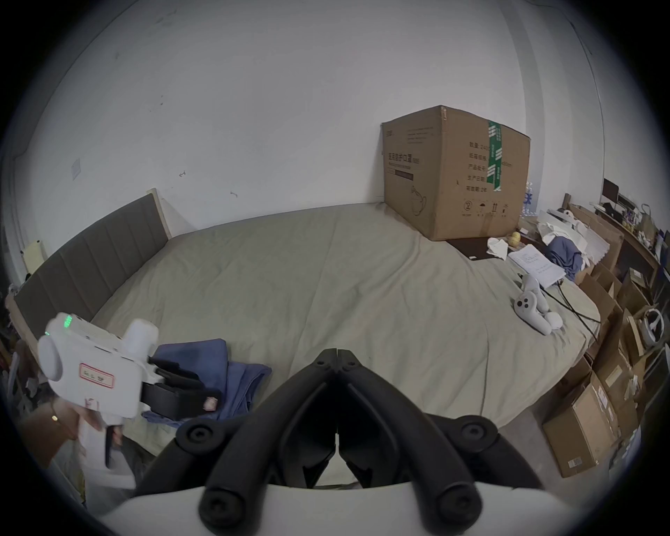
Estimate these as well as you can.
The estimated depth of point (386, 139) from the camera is 0.95 meters.
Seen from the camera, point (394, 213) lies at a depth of 0.98 meters.
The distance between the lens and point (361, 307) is 0.43 meters.
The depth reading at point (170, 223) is 1.07 meters.
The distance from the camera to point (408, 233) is 0.75 meters.
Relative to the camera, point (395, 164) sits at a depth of 0.92 meters.
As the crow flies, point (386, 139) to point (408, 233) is 0.62 meters.
